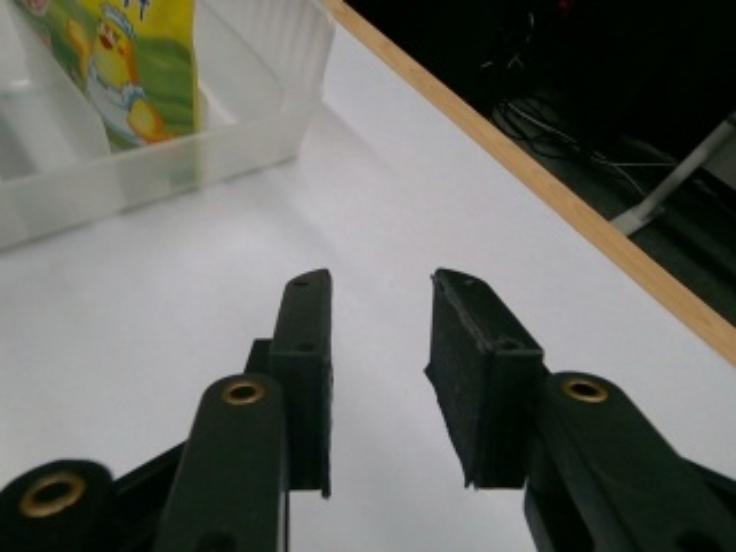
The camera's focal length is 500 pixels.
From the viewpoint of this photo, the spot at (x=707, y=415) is 12.4 inches away.
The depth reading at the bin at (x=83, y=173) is 8.9 inches.
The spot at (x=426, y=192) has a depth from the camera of 14.5 inches.
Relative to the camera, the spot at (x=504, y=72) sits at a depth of 67.3 inches.
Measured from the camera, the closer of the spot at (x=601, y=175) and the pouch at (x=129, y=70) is the pouch at (x=129, y=70).
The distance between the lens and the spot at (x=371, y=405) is 9.9 inches.
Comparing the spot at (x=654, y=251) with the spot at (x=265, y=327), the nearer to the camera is the spot at (x=265, y=327).
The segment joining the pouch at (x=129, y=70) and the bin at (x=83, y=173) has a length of 2.1 inches.
